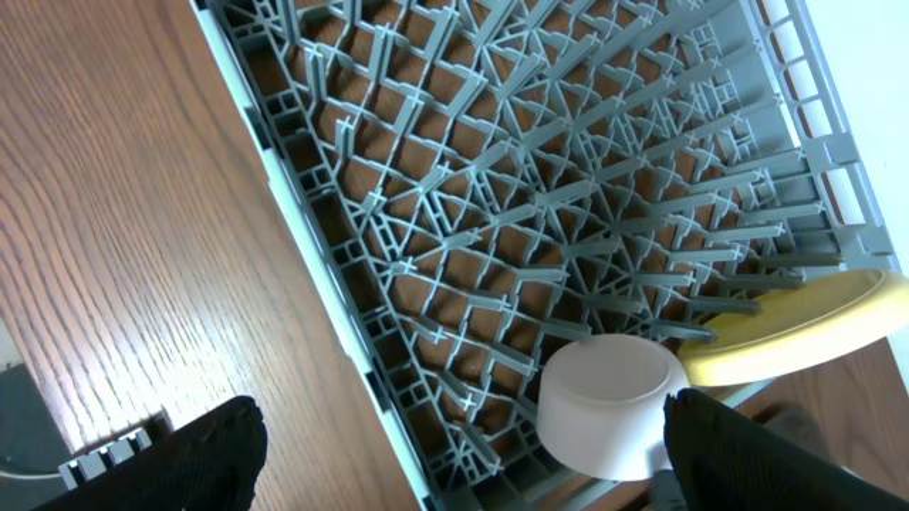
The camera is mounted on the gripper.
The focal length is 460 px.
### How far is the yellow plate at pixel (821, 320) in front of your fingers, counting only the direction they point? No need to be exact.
Roughly 20 centimetres.

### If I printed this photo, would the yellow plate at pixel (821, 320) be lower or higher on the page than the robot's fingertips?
The yellow plate at pixel (821, 320) is higher in the photo.

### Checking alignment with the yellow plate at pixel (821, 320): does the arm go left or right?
Should be right.

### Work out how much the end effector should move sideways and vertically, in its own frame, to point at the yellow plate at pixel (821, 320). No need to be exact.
Move 26 centimetres to the right and 11 centimetres down.

